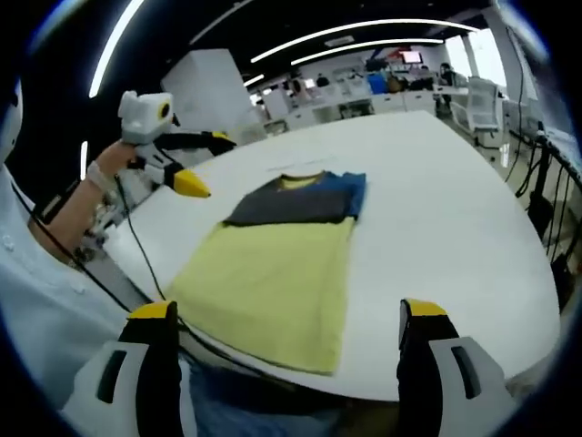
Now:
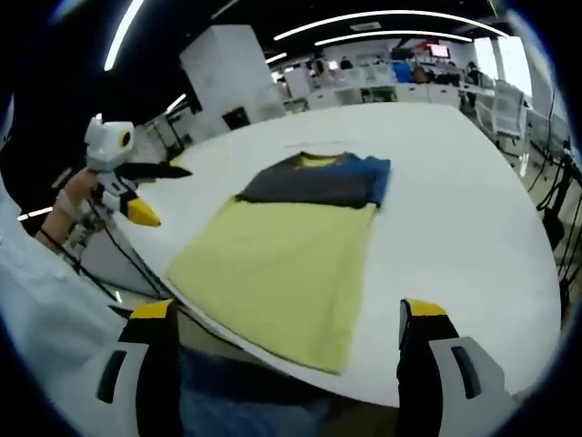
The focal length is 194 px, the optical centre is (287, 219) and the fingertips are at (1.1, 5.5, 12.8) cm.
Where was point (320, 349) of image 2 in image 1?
[311, 353]
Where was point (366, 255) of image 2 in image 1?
[347, 265]
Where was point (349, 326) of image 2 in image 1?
[337, 330]
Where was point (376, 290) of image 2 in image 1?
[359, 295]
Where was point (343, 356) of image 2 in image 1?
[334, 358]
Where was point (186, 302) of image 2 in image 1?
[186, 324]
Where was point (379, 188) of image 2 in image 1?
[357, 202]
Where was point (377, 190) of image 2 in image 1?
[355, 204]
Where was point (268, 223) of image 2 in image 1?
[255, 245]
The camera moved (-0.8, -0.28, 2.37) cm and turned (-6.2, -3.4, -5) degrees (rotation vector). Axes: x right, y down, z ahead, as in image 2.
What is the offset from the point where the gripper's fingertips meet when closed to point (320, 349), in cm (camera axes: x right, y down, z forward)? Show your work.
Match in image 1: (311, 353)
Lens distortion: too large to triangulate
Estimated depth ~ 16.5 cm
Right of the camera ~ 3.4 cm
Down from the camera ~ 13.4 cm
From the fingertips = (right, down, depth) - fingertips = (3.4, 13.4, 16.5) - (1.1, 5.5, 12.8) = (2.3, 7.9, 3.7) cm
Between the fingers? no
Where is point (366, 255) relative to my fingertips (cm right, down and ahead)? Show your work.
Match in image 1: (347, 265)
Lens distortion: too large to triangulate
Estimated depth ~ 23.4 cm
Right of the camera ~ 10.3 cm
Down from the camera ~ 4.7 cm
From the fingertips = (right, down, depth) - fingertips = (10.3, 4.7, 23.4) - (1.1, 5.5, 12.8) = (9.2, -0.8, 10.6) cm
Between the fingers? no
